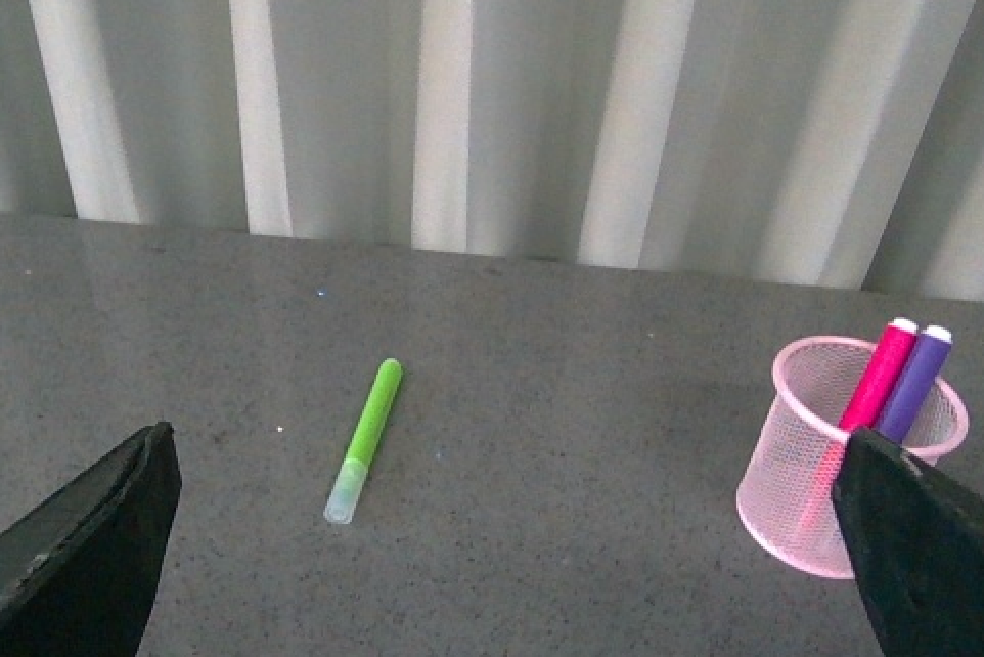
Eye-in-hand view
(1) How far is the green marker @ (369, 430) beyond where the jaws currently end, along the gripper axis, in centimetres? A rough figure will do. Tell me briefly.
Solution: Estimated 30 cm.
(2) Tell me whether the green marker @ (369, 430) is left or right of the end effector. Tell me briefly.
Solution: I'm going with left.
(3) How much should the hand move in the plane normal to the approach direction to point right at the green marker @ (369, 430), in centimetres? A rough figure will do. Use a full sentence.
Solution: The gripper should go 4 cm to the left and 25 cm down.
